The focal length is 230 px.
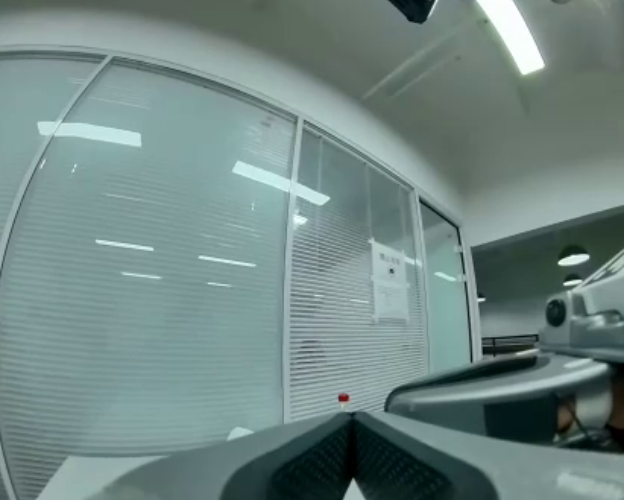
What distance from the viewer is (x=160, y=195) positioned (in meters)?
0.791

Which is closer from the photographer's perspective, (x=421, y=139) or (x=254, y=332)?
(x=254, y=332)

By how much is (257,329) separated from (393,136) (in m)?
1.844

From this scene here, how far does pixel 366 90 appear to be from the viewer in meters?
1.820

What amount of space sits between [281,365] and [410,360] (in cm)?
84.9

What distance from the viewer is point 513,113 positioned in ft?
6.286

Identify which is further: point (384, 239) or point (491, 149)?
point (491, 149)

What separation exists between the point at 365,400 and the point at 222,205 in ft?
3.604

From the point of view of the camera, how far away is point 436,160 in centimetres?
219.2

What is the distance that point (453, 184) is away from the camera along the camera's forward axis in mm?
2269

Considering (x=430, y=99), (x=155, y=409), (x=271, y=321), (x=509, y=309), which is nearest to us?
(x=155, y=409)

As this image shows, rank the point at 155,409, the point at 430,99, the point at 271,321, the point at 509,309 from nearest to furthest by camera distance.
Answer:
the point at 155,409, the point at 271,321, the point at 430,99, the point at 509,309

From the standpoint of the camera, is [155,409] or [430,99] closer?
[155,409]

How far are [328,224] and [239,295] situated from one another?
56.0 cm

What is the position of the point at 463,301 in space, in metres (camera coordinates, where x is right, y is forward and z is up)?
(1.414, 1.820, -0.440)

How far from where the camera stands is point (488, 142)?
224.8 centimetres

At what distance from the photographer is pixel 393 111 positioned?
6.512 ft

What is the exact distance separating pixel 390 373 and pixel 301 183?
1.111 m

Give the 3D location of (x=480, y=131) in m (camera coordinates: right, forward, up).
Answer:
(2.002, 2.338, 1.579)

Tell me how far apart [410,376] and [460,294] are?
3.546 ft

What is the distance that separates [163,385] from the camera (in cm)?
60.4

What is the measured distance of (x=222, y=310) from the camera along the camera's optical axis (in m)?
0.785

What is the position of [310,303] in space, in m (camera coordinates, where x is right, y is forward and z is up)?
(-0.009, 0.970, -0.227)
